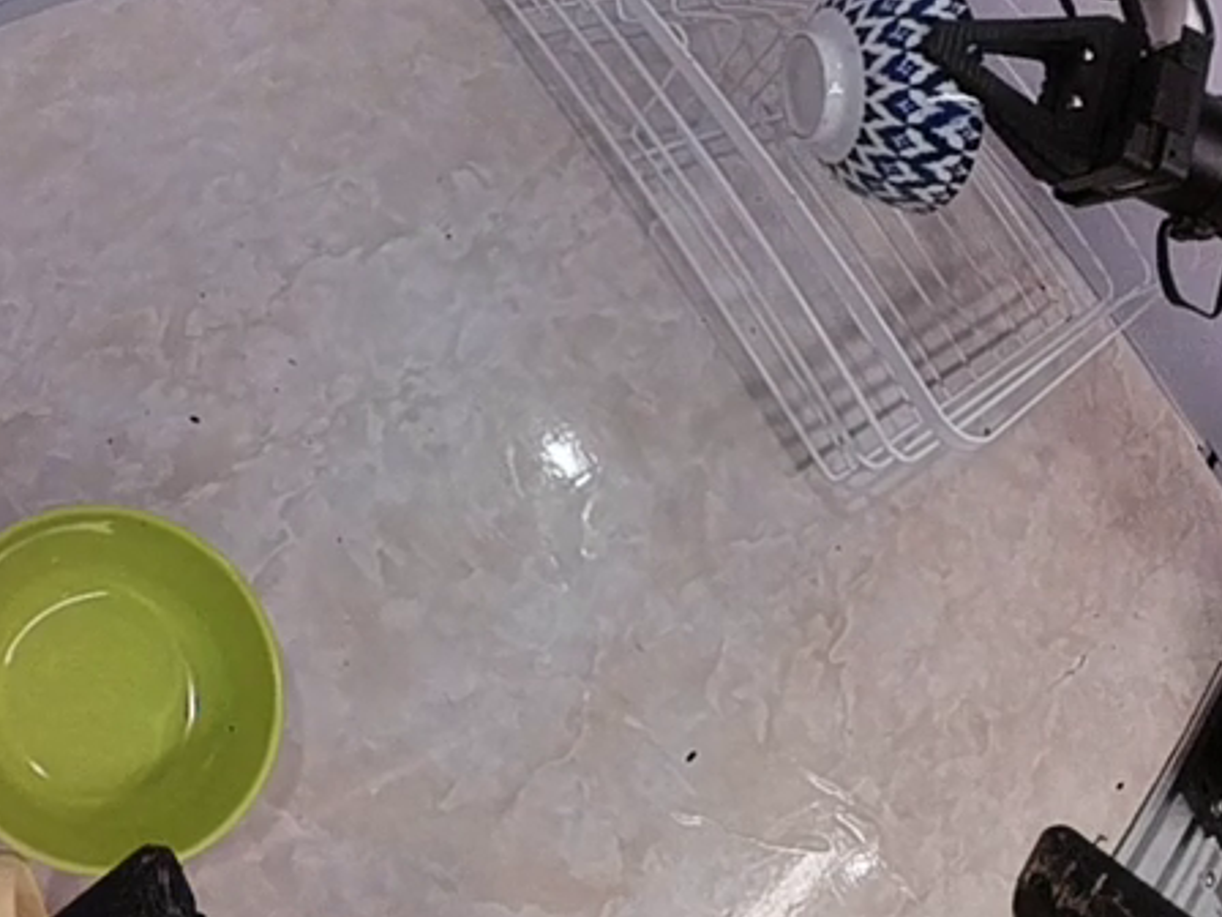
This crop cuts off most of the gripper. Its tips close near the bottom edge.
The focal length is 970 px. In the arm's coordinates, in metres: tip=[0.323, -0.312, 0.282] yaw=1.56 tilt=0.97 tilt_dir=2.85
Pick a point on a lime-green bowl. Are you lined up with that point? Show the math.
Lime-green bowl: pixel (102, 667)
Going straight down, the gripper lands at: (335, 871)
Offset right in the image ≈ -0.088 m
Offset up in the image ≈ 0.061 m
Image right, in the arm's axes = (cos(yaw), sin(yaw)) = (cos(1.56), sin(1.56)) = (0.011, 1.000)
Image up, in the arm's axes = (-sin(yaw), cos(yaw)) = (-1.000, 0.011)
Move = offset right × image right + offset up × image up = -0.088 × (0.011, 1.000) + 0.061 × (-1.000, 0.011) = (-0.062, -0.087) m
Target = tip + move = (0.323, -0.312) + (-0.062, -0.087) = (0.261, -0.399) m
Distance to move = √((-0.062)² + (-0.087)²) = 0.107 m
Lined up (within 0.02 m)? 0.107 ≥ 0.02, so no
